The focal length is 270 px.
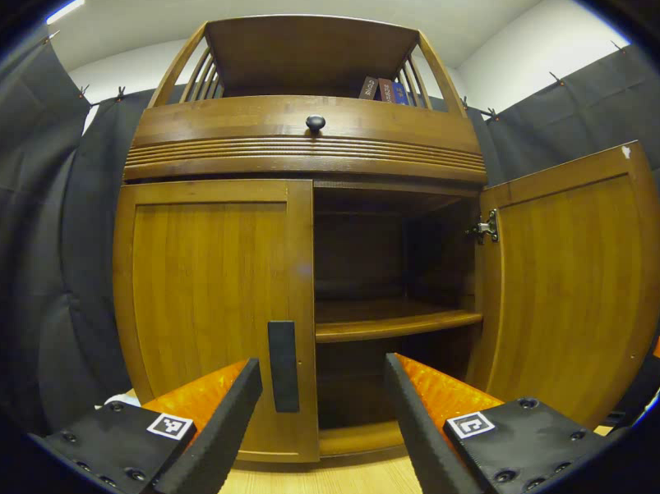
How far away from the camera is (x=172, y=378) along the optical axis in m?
0.288

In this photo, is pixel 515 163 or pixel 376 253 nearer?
pixel 376 253

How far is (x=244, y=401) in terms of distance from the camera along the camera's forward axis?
0.349 ft

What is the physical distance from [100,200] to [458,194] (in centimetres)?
115.8

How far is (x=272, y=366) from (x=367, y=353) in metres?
0.480

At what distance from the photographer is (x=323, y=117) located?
344mm

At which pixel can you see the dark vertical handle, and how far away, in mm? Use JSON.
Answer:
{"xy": [283, 365], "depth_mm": 284}

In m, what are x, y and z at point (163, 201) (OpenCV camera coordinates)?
(-0.223, -0.069, 0.297)

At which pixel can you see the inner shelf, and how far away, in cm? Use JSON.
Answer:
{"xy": [397, 322], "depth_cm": 35.3}

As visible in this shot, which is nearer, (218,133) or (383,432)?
(218,133)

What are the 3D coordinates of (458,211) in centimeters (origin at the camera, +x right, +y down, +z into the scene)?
(23.7, -7.3, 44.0)

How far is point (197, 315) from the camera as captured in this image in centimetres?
30.1

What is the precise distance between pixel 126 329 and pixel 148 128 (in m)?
0.351

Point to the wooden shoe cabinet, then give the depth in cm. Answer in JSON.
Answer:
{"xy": [307, 146], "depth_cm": 33.5}

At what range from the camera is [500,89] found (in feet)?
3.451

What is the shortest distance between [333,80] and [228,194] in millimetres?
711

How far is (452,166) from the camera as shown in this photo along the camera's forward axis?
0.358 m

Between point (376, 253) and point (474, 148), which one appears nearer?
point (474, 148)

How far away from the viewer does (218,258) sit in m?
0.310

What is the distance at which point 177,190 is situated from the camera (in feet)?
0.989
